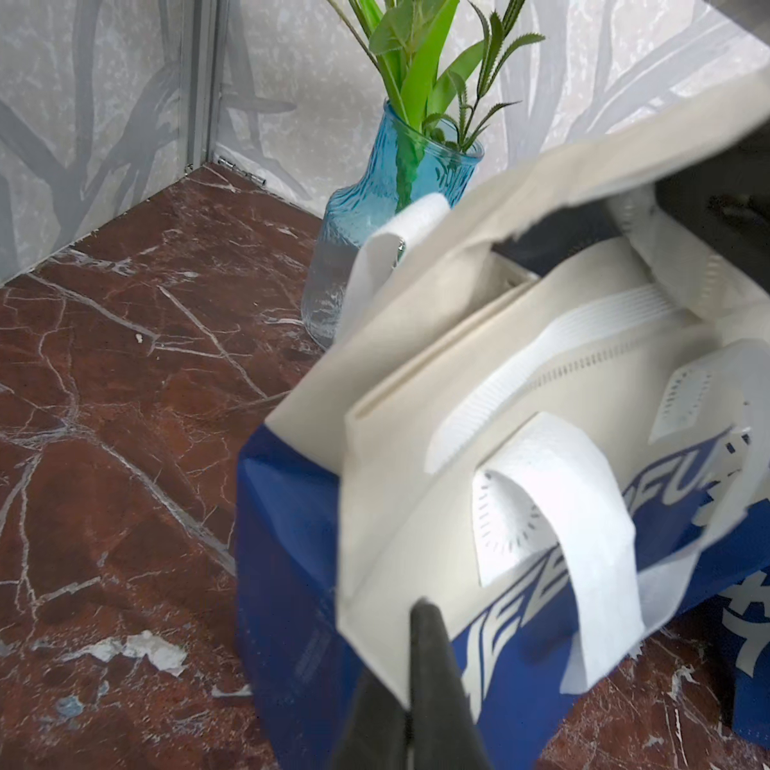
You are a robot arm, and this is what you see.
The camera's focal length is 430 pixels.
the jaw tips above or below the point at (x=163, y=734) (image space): above
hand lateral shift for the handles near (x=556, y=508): 1.2 inches to the right
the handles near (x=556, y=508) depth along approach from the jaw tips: 0.4 inches
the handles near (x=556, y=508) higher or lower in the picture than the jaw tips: higher
